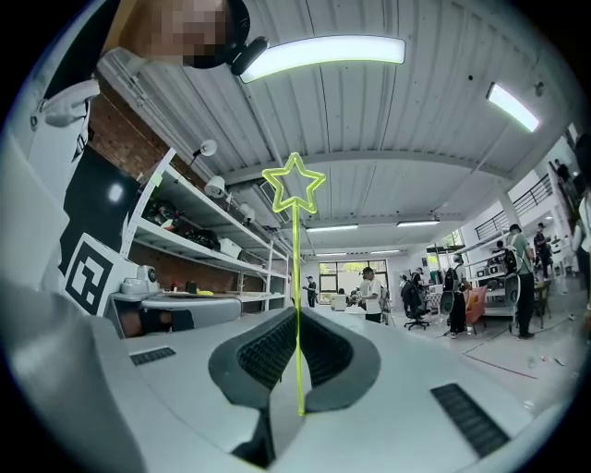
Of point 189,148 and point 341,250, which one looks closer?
point 189,148

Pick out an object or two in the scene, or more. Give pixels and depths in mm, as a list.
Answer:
- star stick (293, 185): 2529 mm

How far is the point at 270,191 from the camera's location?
228.5 cm

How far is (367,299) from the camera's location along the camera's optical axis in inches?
88.59

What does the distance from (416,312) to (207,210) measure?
4.783m

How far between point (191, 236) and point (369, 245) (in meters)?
5.455

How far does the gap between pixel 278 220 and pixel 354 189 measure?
177.4 cm

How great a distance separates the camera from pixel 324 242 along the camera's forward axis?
5.278 metres

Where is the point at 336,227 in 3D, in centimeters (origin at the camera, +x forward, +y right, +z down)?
(322.8, 90.7, -21.4)

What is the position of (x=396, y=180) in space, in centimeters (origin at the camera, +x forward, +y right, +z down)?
(219.4, 184.4, -105.4)

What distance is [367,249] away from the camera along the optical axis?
5.202 meters

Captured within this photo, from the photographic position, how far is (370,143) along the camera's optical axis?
1.610m

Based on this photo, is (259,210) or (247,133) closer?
(247,133)

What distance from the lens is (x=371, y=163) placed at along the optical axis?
170.5 cm

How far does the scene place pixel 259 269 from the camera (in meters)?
2.129

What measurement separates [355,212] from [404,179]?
1.388 m

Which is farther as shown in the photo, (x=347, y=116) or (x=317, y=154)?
(x=317, y=154)

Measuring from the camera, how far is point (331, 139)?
162.4cm
